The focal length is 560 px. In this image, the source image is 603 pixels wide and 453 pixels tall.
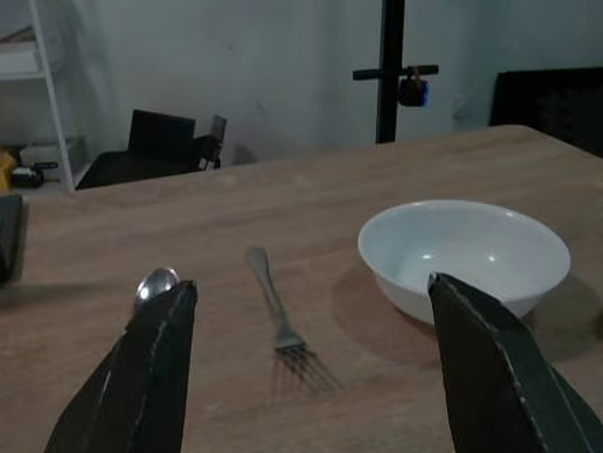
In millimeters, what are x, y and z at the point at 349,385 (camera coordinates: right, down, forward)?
(30, 101, 360)

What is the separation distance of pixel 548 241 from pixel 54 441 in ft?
1.352

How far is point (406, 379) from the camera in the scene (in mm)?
364

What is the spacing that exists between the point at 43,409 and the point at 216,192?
0.331 metres

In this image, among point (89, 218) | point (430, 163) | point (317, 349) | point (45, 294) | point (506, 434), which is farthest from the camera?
point (430, 163)

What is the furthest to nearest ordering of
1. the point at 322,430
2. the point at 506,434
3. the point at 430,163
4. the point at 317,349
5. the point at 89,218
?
the point at 430,163 → the point at 89,218 → the point at 317,349 → the point at 322,430 → the point at 506,434

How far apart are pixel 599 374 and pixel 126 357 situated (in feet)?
1.190

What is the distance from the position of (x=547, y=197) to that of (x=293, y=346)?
0.344 metres

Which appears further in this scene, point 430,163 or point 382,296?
point 430,163

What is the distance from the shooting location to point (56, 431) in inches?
2.86

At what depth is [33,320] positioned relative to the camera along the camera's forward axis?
426 mm

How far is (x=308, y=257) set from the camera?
0.497 m

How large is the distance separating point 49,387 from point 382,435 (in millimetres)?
216

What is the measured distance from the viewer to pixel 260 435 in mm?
327

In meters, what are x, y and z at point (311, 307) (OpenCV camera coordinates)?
(0.007, 0.062, 0.433)

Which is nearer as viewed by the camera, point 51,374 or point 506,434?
point 506,434

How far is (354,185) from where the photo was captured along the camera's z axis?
63.2 cm

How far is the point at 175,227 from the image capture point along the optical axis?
55.9 centimetres

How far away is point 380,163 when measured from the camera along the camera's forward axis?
687 millimetres

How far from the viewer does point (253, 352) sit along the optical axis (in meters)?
0.390

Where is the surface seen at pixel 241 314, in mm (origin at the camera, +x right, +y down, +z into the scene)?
(-46, 67, 428)

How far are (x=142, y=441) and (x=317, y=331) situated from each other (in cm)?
34.1

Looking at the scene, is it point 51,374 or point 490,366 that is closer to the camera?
point 490,366
